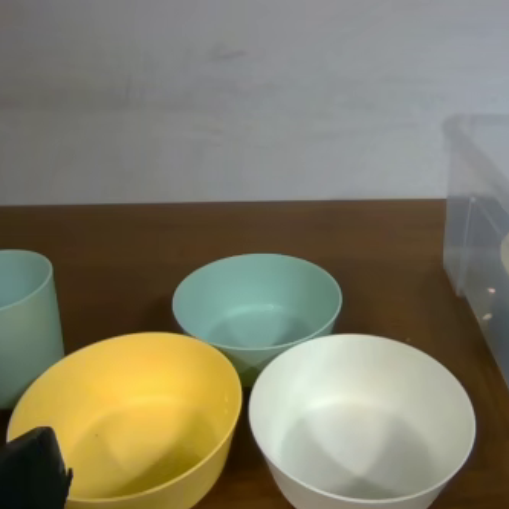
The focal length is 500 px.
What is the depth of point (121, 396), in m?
0.317
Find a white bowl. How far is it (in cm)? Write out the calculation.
Pixel: (361, 414)
Edges: (292, 503), (418, 351)
Size in pixels = √((418 - 292)² + (503 - 351)²) = 197 px
Actual size ≈ 11.5 cm
Depth = focal length · actual size / size in pixels = 500 · 11.5 / 197 = 29.2 cm
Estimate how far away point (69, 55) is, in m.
0.527
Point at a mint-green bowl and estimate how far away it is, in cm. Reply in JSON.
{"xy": [260, 300], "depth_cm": 41.6}
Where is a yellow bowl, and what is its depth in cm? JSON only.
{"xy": [138, 398], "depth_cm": 32.2}
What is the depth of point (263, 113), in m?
0.569
